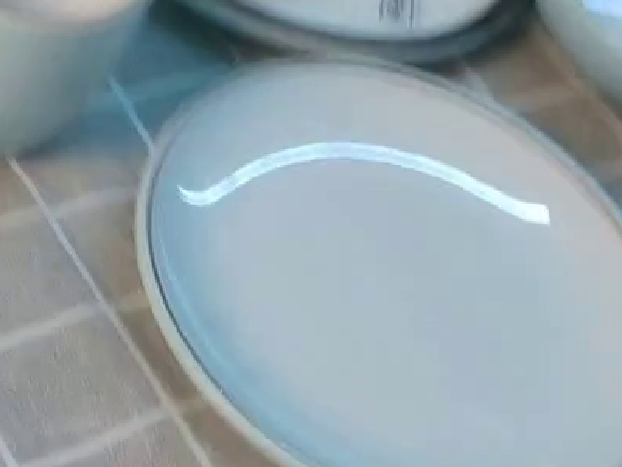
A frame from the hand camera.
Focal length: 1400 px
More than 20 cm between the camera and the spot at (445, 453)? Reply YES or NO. YES.
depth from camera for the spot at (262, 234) 44.5 cm.
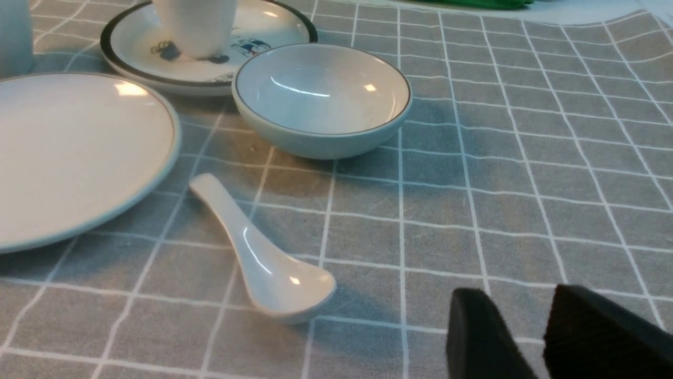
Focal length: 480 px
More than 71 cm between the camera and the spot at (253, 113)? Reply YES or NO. NO.
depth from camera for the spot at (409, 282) 27.0 cm.
